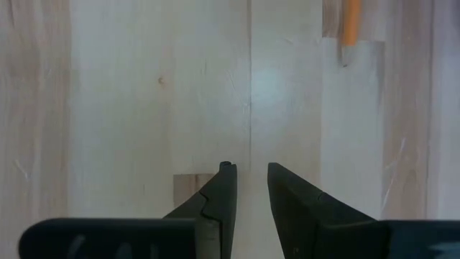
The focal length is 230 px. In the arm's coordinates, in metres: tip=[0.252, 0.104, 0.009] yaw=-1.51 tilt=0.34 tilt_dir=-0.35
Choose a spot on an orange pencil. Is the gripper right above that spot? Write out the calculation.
Orange pencil: at (353, 20)
Spot straight below the gripper: (243, 161)
Error right in the picture ≈ 0.069 m
Error up in the picture ≈ 0.085 m
Picture right, in the arm's axes = (cos(yaw), sin(yaw)) = (cos(-1.51), sin(-1.51)) = (0.061, -0.998)
Picture up, in the arm's axes = (-sin(yaw), cos(yaw)) = (0.998, 0.061)
Move = error right × picture right + error up × picture up = 0.069 × (0.061, -0.998) + 0.085 × (0.998, 0.061) = (0.089, -0.064) m
Goal = tip + move = (0.252, 0.104) + (0.089, -0.064) = (0.341, 0.040) m
Length of the move = √(0.089² + (-0.064)²) = 0.110 m
Lined up (within 0.02 m)? 0.110 ≥ 0.02, so no
